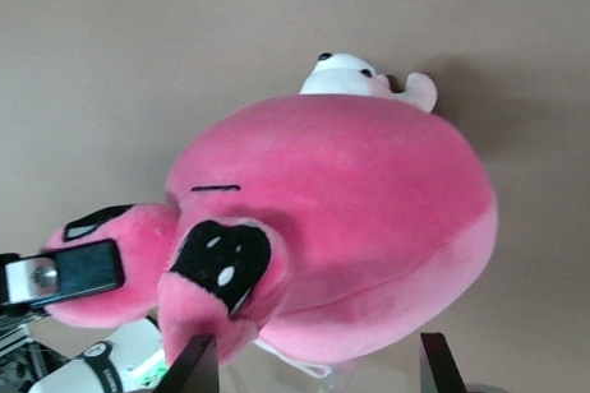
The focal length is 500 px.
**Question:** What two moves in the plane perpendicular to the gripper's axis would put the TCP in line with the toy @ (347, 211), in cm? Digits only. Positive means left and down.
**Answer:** -1.0, -3.5

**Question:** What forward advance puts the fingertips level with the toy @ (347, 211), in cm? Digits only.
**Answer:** 6.6

